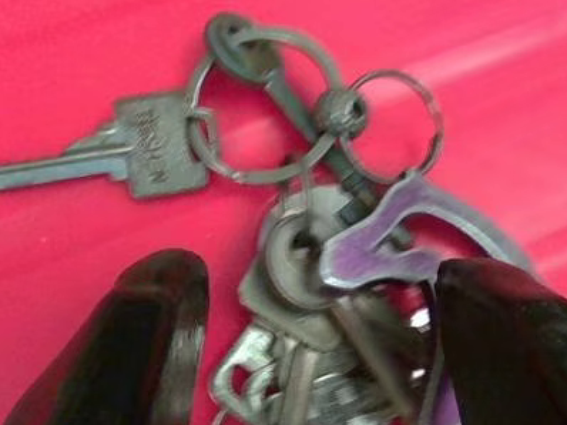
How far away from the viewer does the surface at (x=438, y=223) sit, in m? About 0.127m
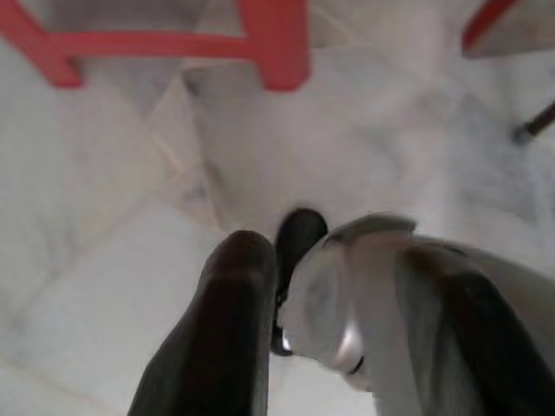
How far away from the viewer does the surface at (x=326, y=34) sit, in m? About 0.619m
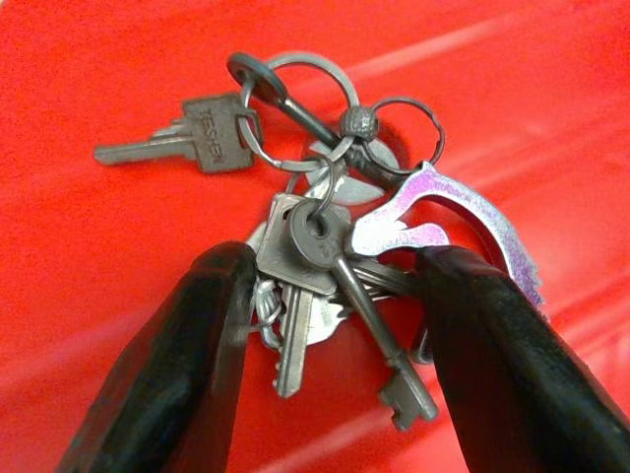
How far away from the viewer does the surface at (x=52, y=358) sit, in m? About 0.101m
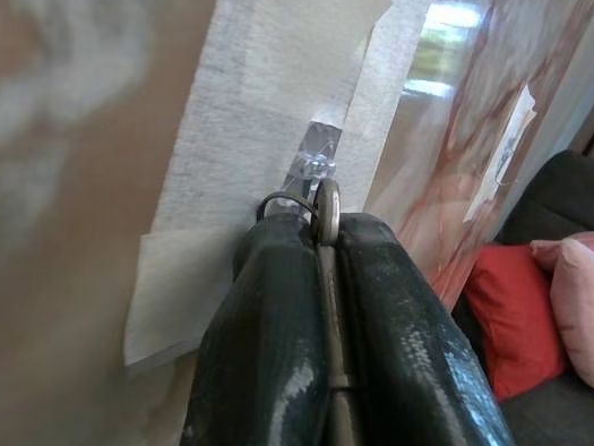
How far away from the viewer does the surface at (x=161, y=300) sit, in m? About 0.092m
